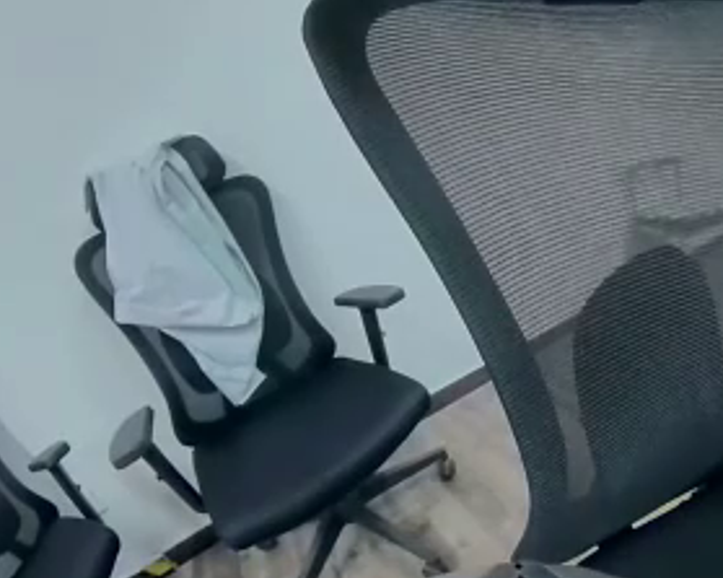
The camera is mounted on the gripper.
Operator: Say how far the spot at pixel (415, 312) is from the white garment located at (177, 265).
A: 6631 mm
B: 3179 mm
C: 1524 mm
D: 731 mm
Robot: D
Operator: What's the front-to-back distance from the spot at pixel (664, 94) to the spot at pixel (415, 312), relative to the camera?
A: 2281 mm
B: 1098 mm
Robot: B
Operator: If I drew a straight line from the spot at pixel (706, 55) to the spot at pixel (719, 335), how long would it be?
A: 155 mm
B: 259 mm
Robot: B
